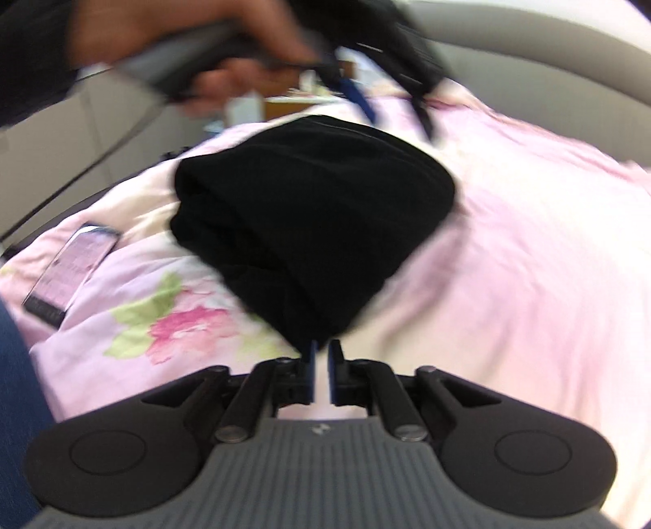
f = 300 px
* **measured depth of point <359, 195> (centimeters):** 26.5
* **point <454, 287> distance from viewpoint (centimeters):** 27.1
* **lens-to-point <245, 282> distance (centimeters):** 26.0
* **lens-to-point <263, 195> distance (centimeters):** 25.6
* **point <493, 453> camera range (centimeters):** 4.5
